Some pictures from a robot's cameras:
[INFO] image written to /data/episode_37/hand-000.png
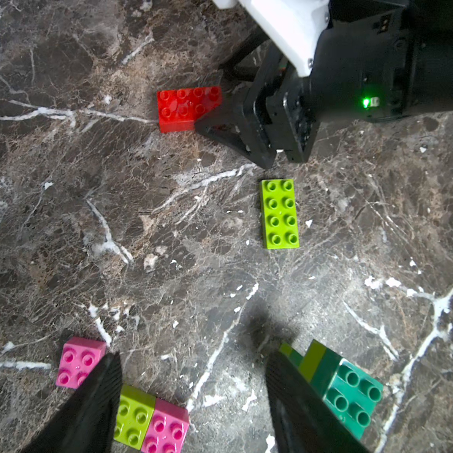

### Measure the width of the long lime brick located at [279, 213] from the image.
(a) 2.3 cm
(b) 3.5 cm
b

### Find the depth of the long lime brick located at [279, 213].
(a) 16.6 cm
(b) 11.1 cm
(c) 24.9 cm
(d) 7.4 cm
c

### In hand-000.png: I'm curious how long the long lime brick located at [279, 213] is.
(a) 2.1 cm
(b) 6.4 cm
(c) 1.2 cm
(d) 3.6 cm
b

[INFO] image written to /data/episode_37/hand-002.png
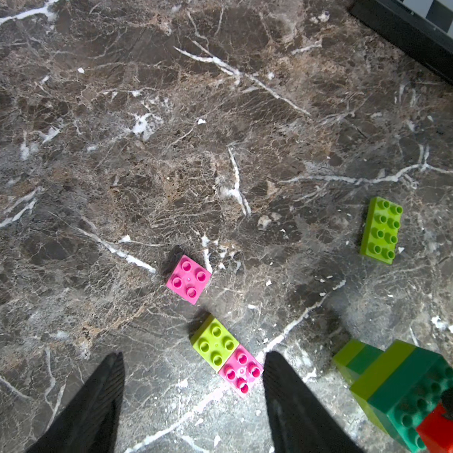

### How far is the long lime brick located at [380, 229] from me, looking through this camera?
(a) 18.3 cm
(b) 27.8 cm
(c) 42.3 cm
b

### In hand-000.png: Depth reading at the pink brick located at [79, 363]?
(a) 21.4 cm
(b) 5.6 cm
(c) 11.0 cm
a

